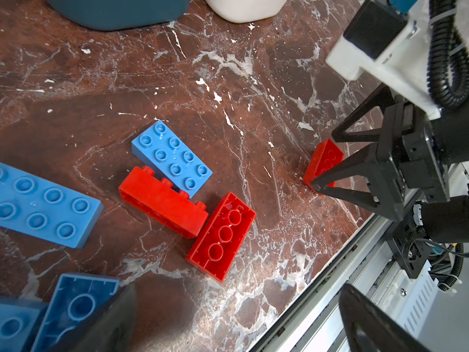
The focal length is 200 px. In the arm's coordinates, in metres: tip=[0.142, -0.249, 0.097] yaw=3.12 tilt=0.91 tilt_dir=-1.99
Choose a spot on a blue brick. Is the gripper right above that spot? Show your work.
Blue brick: at (172, 158)
Spot straight below the gripper: (187, 282)
Gap right in the picture ≈ -0.025 m
Gap up in the picture ≈ 0.093 m
Picture right, in the arm's axes = (cos(yaw), sin(yaw)) = (cos(3.12), sin(3.12)) = (-1.000, 0.022)
Picture up, in the arm's axes = (-sin(yaw), cos(yaw)) = (-0.022, -1.000)
Move = gap right · picture right + gap up · picture up = -0.025 · (-1.000, 0.022) + 0.093 · (-0.022, -1.000) = (0.023, -0.094) m
Target = tip + move = (0.142, -0.249) + (0.023, -0.094) = (0.165, -0.343) m
Length of the move = √(0.023² + (-0.094)²) = 0.097 m
Lined up (within 0.02 m)? 0.097 ≥ 0.02, so no
